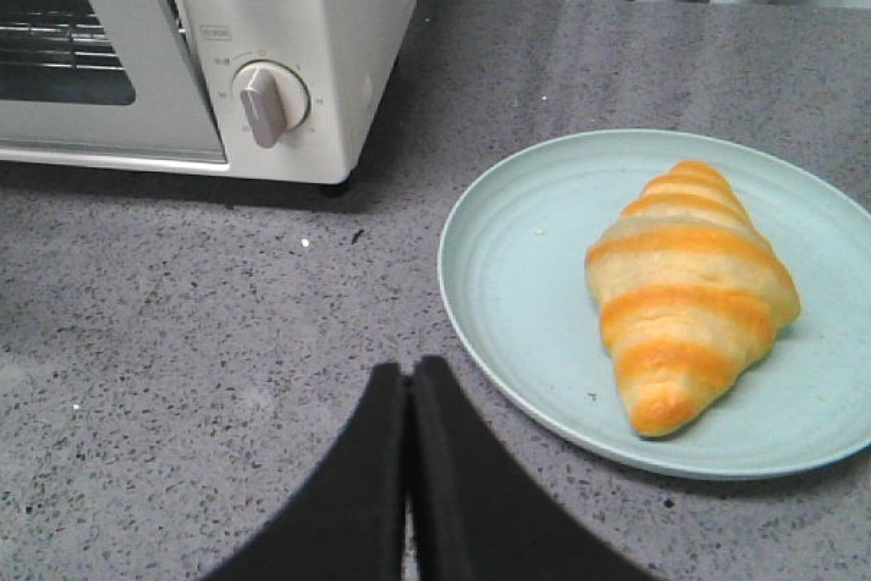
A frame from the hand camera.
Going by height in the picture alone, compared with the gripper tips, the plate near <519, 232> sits higher.
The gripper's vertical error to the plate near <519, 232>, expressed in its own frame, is 6.1 cm down.
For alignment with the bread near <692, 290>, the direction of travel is right.
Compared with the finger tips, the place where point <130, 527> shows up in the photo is lower.
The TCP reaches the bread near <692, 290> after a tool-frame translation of 10.9 cm right, 5.0 cm down and 14.6 cm forward.
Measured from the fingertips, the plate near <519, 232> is 24.9 cm away.
